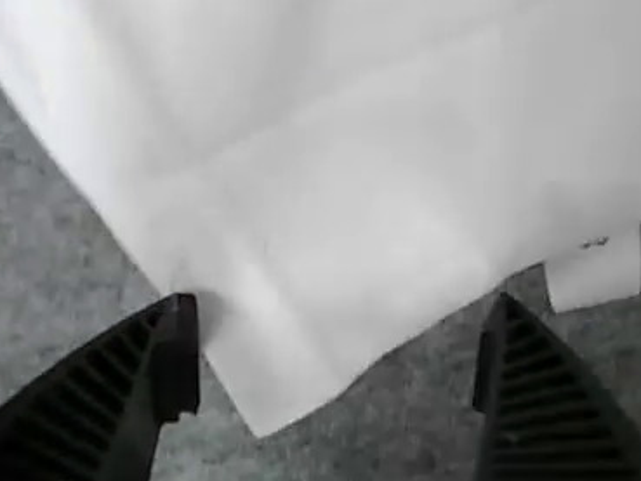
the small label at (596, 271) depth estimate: 13.8 centimeters
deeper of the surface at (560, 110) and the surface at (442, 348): The surface at (442, 348)
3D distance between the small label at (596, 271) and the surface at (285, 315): 5.2 centimeters
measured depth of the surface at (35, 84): 11.3 centimeters
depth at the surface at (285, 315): 13.7 centimeters
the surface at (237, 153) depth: 12.2 centimeters
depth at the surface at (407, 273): 13.5 centimeters
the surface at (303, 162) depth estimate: 12.4 centimeters
